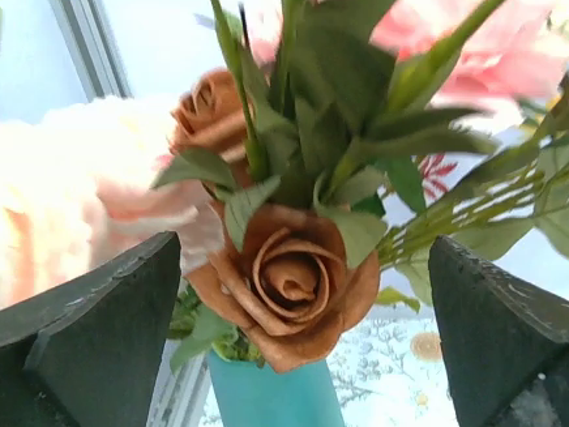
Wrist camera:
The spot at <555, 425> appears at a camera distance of 2.9 in.
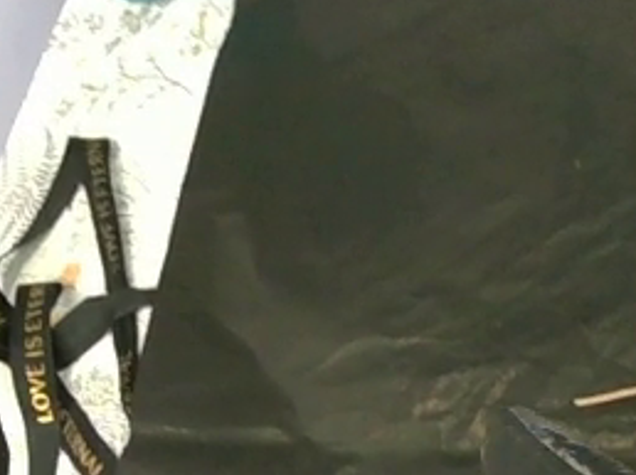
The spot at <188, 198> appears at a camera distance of 19.9 in.
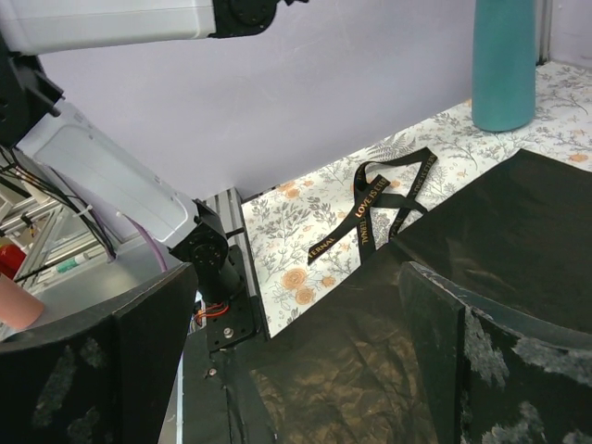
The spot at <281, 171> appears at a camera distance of 32.1 in.
